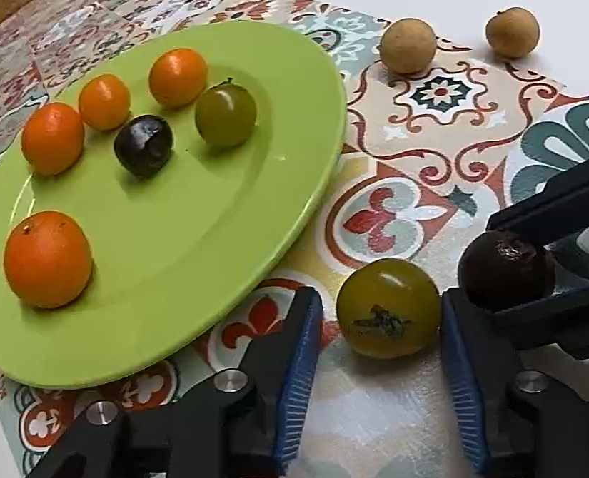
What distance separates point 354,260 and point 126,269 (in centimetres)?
9.2

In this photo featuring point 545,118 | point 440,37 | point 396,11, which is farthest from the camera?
point 396,11

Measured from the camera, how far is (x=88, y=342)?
0.459ft

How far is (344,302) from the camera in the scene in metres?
0.117

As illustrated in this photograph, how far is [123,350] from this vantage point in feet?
0.428

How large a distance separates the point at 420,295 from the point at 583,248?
6.4 cm

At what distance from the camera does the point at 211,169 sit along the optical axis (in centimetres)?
18.9

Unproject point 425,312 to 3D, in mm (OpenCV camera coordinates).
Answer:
(34, 20, 111)

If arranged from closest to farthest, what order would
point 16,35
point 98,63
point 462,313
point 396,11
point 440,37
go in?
1. point 462,313
2. point 440,37
3. point 396,11
4. point 98,63
5. point 16,35

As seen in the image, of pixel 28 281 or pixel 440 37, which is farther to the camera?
pixel 440 37

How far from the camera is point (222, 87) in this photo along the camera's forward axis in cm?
18.1

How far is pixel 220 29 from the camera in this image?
24.0 centimetres

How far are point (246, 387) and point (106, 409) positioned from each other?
2.9cm

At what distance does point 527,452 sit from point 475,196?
0.348 ft

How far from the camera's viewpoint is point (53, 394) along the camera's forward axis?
0.151m

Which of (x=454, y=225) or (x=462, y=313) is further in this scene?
(x=454, y=225)

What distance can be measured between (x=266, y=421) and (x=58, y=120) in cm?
20.3

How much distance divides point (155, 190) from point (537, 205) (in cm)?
15.5

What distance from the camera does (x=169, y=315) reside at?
0.135 metres

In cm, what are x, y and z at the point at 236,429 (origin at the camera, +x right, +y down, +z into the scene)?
(-1.2, 3.6, 7.7)

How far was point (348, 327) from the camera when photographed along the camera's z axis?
0.380 feet

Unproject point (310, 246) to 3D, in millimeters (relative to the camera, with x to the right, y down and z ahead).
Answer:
(6, 3, 158)

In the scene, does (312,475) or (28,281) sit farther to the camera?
(28,281)
